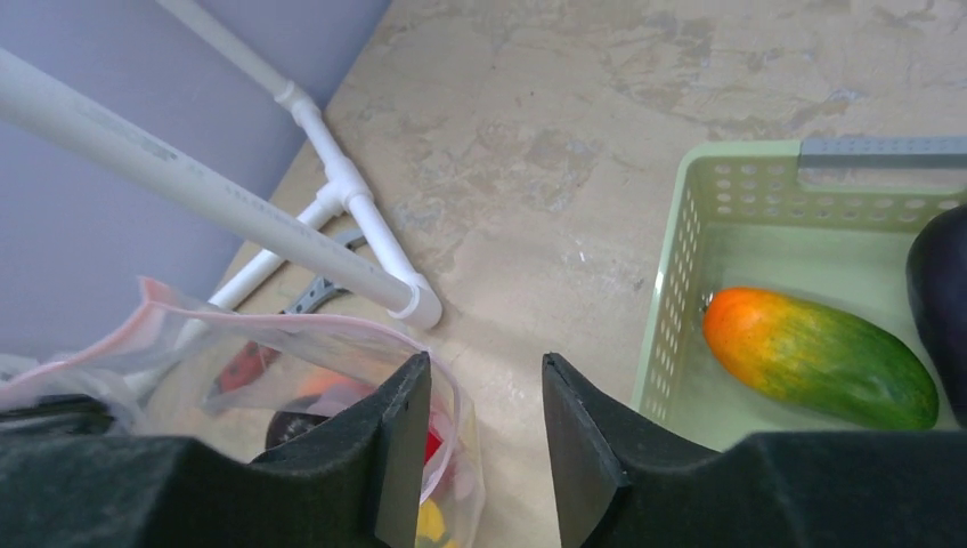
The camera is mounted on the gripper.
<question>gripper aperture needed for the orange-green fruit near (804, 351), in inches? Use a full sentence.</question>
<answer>From the image, the width of the orange-green fruit near (804, 351) is estimated at 2.2 in.</answer>
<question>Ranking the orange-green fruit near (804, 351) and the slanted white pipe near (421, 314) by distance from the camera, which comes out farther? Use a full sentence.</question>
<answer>Of the orange-green fruit near (804, 351) and the slanted white pipe near (421, 314), the one with the larger depth is the slanted white pipe.</answer>
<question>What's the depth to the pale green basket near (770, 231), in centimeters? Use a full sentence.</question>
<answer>From the viewpoint of this photo, the pale green basket near (770, 231) is 35.0 cm away.</answer>
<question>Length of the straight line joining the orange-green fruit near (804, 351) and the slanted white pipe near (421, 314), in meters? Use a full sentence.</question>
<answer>The vector from the orange-green fruit near (804, 351) to the slanted white pipe near (421, 314) has a length of 0.270 m.</answer>
